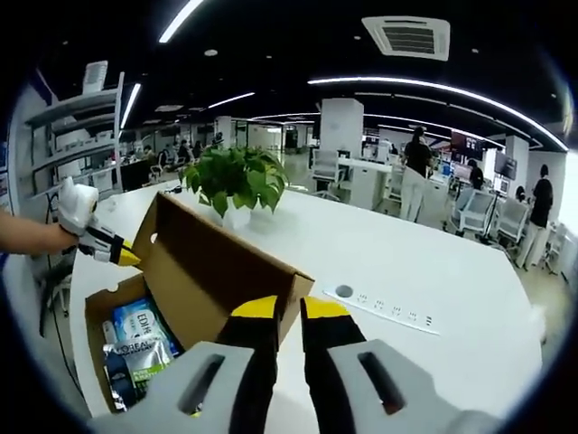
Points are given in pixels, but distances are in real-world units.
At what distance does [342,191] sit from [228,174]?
3.165m

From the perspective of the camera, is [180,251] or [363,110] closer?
[180,251]

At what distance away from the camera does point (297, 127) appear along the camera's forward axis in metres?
5.656

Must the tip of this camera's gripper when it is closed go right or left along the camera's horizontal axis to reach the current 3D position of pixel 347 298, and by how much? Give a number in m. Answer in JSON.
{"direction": "right", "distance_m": 0.113}

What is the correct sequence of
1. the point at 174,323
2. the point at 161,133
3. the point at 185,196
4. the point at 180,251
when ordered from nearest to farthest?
the point at 174,323
the point at 180,251
the point at 185,196
the point at 161,133

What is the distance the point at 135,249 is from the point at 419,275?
667 mm

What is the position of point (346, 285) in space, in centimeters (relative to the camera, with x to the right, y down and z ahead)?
(13.2, 16.7, 40.9)

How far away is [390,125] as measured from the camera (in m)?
5.102

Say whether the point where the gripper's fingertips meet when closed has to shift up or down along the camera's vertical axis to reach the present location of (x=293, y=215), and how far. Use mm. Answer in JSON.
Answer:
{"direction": "up", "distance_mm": 48}

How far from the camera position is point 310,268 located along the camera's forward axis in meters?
0.468

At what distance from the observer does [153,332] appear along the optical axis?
20.0 centimetres

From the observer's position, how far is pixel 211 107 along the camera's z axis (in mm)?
5347

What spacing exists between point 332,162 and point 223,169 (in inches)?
113.59

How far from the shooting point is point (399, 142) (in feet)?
16.545

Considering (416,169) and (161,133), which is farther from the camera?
(161,133)

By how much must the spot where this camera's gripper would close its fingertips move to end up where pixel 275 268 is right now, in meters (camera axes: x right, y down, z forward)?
(-0.022, -0.016, 0.005)

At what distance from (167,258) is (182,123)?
6.813m

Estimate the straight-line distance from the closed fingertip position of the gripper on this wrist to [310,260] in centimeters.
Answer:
38.3

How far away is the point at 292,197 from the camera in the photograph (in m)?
1.036

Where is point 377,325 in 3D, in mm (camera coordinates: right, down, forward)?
(167, 215, 291)

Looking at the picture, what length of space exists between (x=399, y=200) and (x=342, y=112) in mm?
3670

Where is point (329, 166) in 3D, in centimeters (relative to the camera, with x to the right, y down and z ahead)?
(68.1, -81.1, 317.5)

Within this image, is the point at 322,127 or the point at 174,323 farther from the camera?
the point at 322,127

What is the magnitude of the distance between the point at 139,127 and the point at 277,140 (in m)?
4.759

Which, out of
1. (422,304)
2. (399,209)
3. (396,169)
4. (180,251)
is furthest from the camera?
(399,209)

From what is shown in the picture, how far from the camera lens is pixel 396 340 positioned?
0.823ft

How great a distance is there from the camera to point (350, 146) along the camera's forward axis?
5079 millimetres
